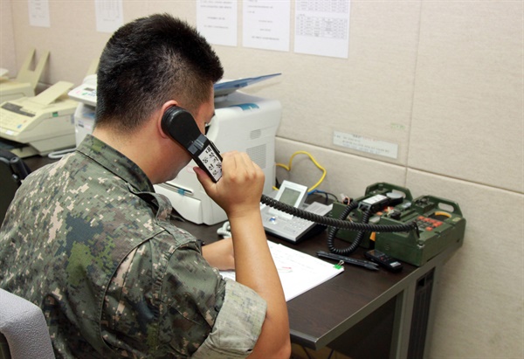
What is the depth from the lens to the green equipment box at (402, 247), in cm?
166.9
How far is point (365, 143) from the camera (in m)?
1.930
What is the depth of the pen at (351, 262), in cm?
156.1
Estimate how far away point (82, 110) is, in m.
2.217
